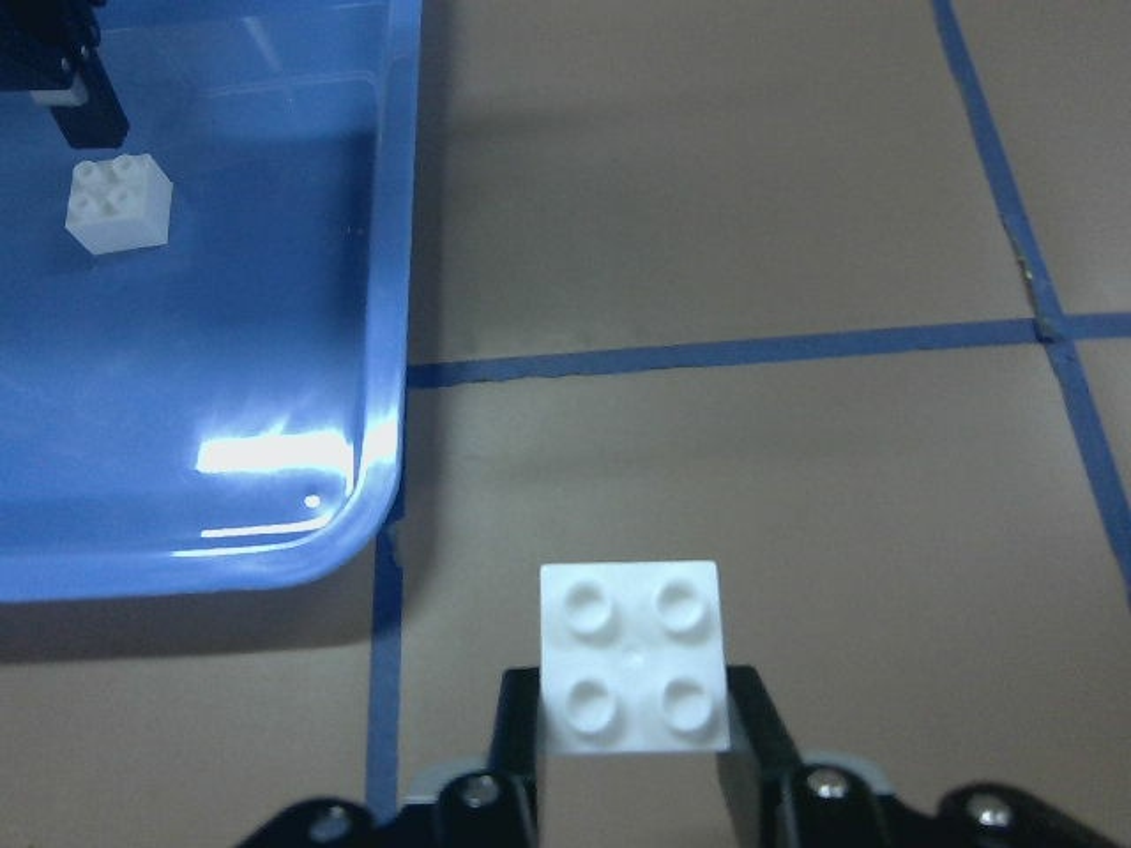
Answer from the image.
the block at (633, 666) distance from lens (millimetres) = 142
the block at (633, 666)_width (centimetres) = 3
